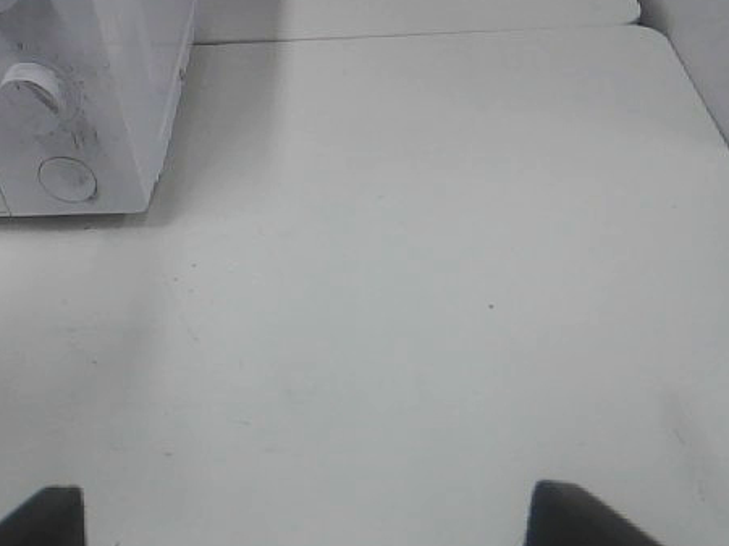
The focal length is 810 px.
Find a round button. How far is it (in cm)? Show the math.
Location: (65, 176)
Opposite edges: (39, 180), (96, 180)
Size in the image = 96 - 39 = 57 px
Actual size: about 3.6 cm
Depth = focal length * actual size / size in the image = 810 * 3.6 / 57 = 51.2 cm
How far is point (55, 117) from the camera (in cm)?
46.0
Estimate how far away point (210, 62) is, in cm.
68.6
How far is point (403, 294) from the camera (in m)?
0.492
